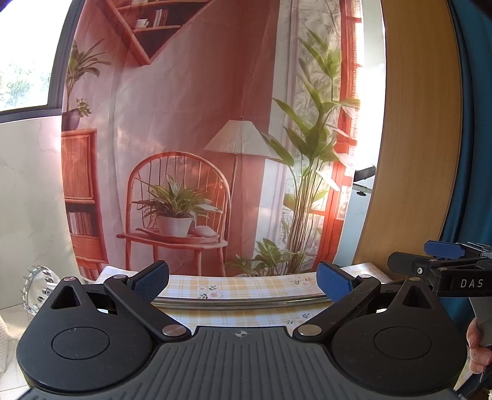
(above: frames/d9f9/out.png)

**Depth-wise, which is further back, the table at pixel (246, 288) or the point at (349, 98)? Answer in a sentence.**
Of the table at pixel (246, 288) and the point at (349, 98), the one sitting further away is the point at (349, 98).

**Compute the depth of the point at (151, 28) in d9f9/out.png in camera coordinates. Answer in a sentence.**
Measured from the camera, the point at (151, 28) in d9f9/out.png is 0.62 metres away.

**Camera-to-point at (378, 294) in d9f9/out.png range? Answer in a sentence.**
The camera sees the point at (378, 294) in d9f9/out.png at a depth of 0.08 metres.

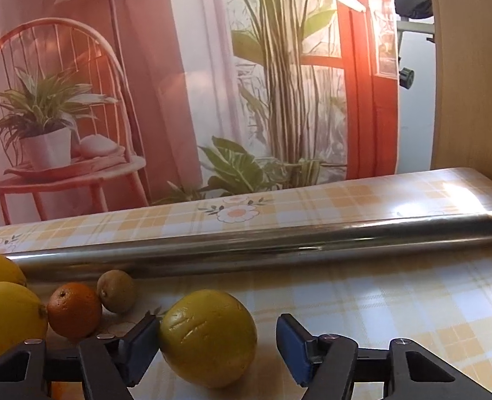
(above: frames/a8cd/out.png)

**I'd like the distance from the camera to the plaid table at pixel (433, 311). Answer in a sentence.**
The distance between the lens and the plaid table at pixel (433, 311) is 0.17 metres.

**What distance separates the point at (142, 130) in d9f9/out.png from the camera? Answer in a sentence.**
Judging by eye, the point at (142, 130) in d9f9/out.png is 0.75 metres from the camera.

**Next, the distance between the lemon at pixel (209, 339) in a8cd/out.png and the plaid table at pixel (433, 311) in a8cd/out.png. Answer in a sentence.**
The straight-line distance between the lemon at pixel (209, 339) in a8cd/out.png and the plaid table at pixel (433, 311) in a8cd/out.png is 0.14 metres.

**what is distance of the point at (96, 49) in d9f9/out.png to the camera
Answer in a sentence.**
Seen from the camera, the point at (96, 49) in d9f9/out.png lies at a depth of 0.61 metres.

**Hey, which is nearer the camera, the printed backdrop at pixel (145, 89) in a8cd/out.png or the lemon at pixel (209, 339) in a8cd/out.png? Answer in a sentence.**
Weighing the printed backdrop at pixel (145, 89) in a8cd/out.png against the lemon at pixel (209, 339) in a8cd/out.png for camera distance, the nearer is the lemon.

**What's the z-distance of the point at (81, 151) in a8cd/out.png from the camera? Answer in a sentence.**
The point at (81, 151) in a8cd/out.png is at a depth of 0.63 metres.

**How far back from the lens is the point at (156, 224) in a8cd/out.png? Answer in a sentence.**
Seen from the camera, the point at (156, 224) in a8cd/out.png lies at a depth of 0.31 metres.

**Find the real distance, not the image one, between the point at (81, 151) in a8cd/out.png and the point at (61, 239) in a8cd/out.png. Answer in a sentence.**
Taking depth into account, the point at (81, 151) in a8cd/out.png and the point at (61, 239) in a8cd/out.png are 0.38 metres apart.

